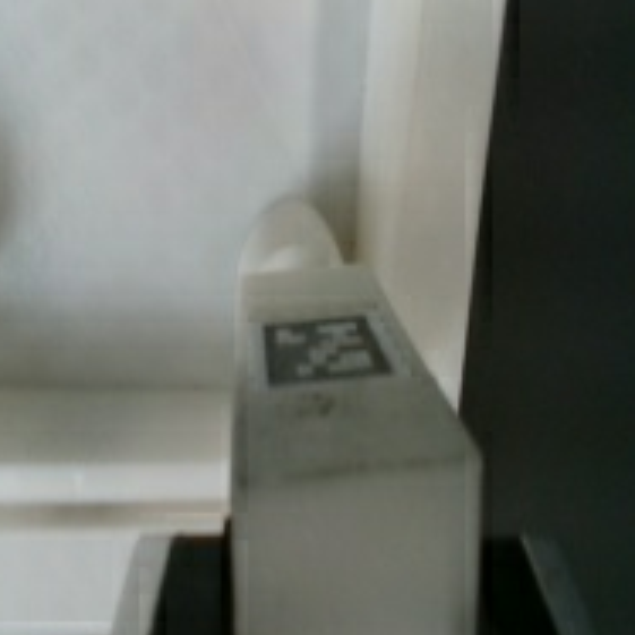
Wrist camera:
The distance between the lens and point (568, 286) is 179 millimeters.
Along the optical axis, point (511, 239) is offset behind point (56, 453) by 28 millimeters.
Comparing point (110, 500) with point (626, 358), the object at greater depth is point (626, 358).
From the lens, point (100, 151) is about 150 millimeters away.
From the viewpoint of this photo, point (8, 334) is 157 millimeters away.
